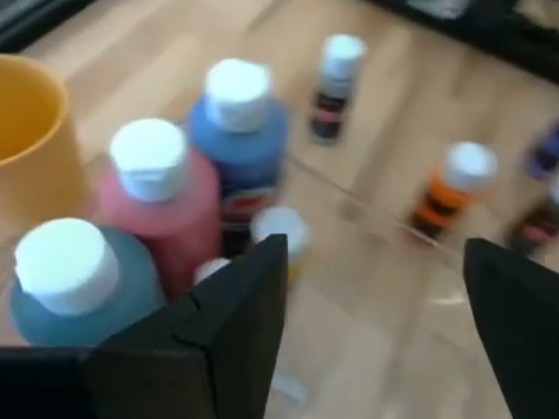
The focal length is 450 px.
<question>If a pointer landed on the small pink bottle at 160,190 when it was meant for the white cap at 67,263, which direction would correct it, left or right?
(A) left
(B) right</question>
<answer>(A) left</answer>
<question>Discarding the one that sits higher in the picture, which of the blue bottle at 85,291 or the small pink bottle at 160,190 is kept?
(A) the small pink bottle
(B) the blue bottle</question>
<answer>(B) the blue bottle</answer>
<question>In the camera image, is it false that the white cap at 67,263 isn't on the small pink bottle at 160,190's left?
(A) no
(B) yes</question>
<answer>(B) yes</answer>
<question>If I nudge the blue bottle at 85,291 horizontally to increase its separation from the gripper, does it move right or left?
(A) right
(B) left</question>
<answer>(B) left</answer>
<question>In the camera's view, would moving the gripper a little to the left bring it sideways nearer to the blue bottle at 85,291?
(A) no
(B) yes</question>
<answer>(B) yes</answer>
